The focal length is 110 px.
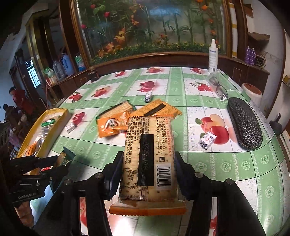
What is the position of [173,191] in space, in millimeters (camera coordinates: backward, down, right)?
(-85, 59, 23)

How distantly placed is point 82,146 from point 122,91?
25.3cm

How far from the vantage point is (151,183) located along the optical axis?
91 mm

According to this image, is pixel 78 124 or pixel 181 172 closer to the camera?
pixel 181 172

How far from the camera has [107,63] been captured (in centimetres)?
115.6

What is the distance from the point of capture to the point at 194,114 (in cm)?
25.1

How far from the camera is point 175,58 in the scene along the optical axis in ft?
3.356

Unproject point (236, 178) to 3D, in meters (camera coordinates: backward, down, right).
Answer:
(-0.128, 0.089, 0.149)

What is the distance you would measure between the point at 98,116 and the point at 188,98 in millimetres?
254

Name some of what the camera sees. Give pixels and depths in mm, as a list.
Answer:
- bench [227,163]: 152 mm
- long orange cracker pack [149,160]: 107 mm

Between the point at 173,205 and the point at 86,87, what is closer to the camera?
the point at 173,205

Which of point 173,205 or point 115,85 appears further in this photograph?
point 115,85

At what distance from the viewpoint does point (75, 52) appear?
1.123 metres

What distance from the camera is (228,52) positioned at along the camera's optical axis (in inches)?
31.64

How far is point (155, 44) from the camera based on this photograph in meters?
1.014

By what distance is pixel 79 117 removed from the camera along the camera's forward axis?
0.328 meters
